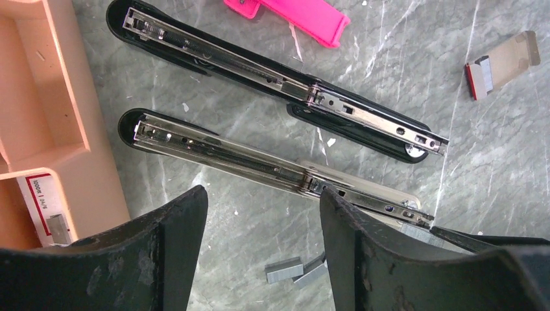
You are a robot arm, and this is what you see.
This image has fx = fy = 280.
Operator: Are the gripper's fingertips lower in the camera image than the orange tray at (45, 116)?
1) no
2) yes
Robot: 2
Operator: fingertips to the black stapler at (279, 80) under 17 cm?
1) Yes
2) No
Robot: 1
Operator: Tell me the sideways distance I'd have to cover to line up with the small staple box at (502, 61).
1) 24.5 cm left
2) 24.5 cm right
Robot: 2
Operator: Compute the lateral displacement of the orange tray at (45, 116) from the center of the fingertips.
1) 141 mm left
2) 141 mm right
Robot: 1
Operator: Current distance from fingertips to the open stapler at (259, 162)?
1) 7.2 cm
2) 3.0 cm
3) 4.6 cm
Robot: 1
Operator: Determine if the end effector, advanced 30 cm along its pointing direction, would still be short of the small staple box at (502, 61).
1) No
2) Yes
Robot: 1
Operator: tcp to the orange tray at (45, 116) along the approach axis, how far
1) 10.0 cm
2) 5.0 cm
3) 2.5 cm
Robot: 2
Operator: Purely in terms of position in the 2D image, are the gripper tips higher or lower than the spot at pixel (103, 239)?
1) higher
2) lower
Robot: 1
